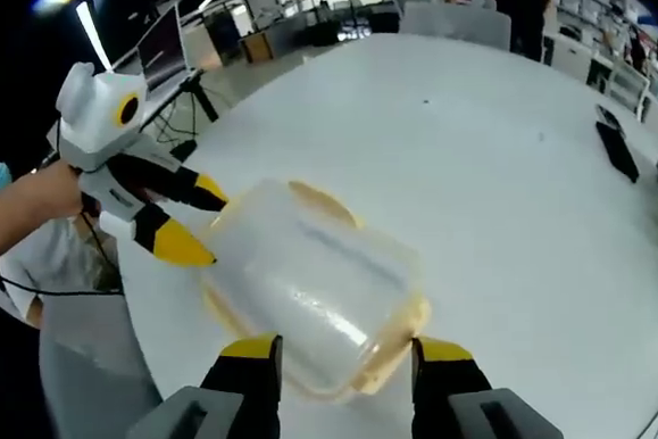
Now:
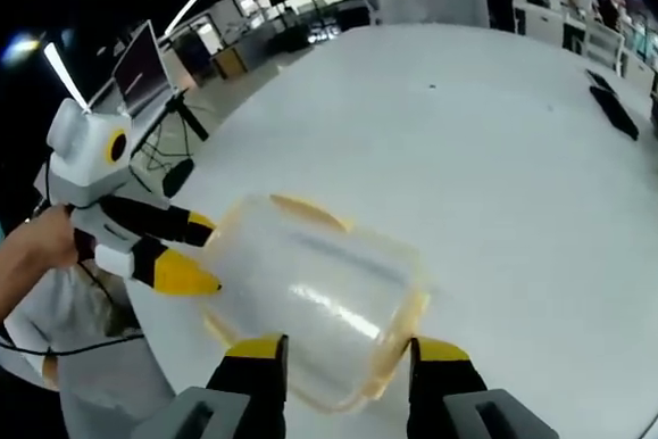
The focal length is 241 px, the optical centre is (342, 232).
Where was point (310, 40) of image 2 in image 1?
[340, 37]
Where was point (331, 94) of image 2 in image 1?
[330, 98]
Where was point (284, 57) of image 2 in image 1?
[310, 50]
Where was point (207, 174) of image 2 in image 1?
[205, 156]
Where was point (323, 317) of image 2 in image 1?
[259, 295]
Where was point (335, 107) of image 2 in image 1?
[329, 110]
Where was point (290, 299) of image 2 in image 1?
[238, 275]
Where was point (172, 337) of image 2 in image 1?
[147, 296]
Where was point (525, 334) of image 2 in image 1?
hidden
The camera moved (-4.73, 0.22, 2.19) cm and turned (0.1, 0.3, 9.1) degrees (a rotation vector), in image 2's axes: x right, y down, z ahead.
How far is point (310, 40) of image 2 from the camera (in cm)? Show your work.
Same point in image 1: (340, 37)
Lens distortion: too large to triangulate
Depth ≈ 355.2 cm
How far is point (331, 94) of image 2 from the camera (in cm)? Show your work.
Same point in image 1: (330, 98)
Lens distortion: too large to triangulate
Depth ≈ 40.4 cm
